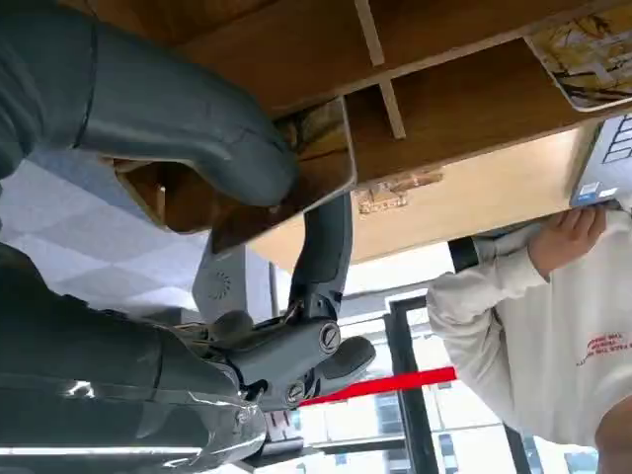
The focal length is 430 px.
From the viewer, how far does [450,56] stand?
12.4cm

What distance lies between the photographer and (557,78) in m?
0.106

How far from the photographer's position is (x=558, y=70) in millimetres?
107

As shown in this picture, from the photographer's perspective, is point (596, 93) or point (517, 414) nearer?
point (596, 93)

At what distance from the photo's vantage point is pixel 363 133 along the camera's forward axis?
0.156 metres

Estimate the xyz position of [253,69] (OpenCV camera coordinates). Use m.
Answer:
(-0.022, -0.059, 0.149)

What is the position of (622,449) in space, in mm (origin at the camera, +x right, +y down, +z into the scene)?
(532, 371, 759)

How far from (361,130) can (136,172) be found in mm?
88

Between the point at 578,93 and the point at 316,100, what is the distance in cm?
6.9

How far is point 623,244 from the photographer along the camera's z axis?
2.753ft

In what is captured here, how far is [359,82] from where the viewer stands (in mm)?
130

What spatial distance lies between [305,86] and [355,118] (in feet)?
0.102

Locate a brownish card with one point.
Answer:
(316, 173)

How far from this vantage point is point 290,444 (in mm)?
1218

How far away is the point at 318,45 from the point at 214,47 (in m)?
0.047

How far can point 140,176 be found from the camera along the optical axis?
0.166m
